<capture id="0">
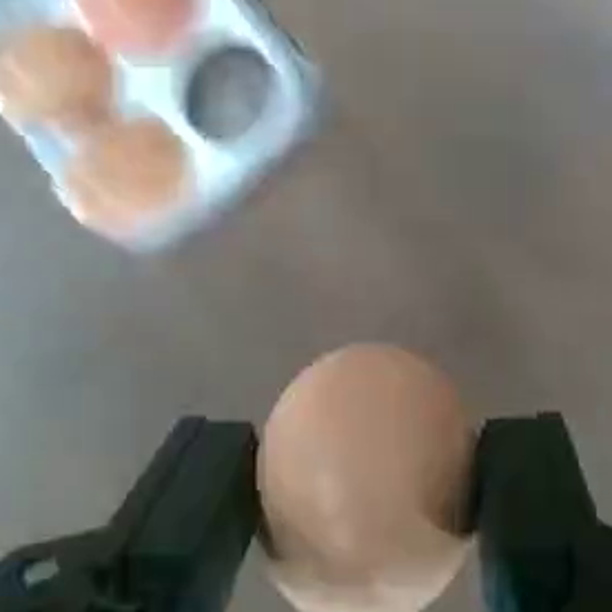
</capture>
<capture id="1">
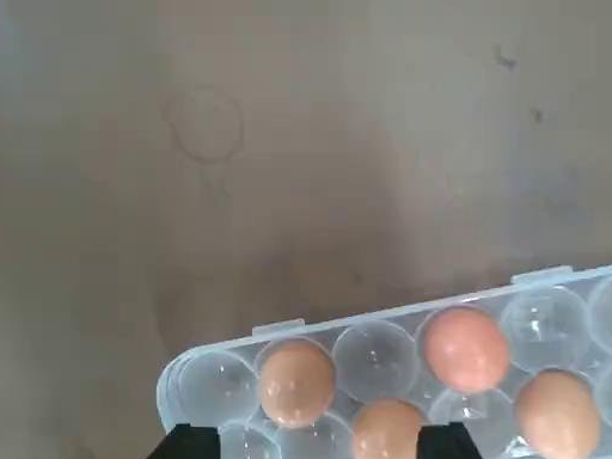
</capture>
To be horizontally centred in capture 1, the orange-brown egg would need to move left.
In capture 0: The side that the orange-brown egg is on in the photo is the left.
